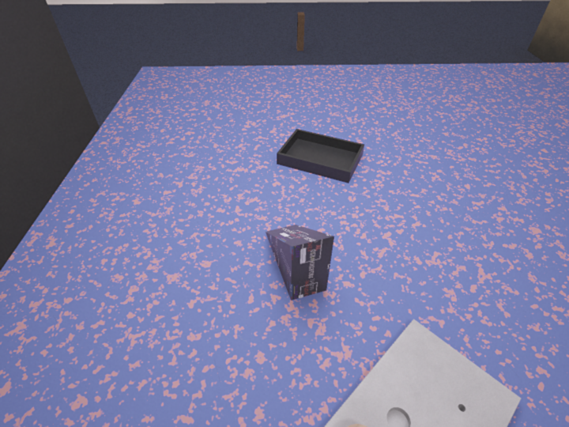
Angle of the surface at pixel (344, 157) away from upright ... 90°
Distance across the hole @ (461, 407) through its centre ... 6 millimeters
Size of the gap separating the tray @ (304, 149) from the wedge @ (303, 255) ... 110 millimeters
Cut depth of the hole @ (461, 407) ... 8 millimeters
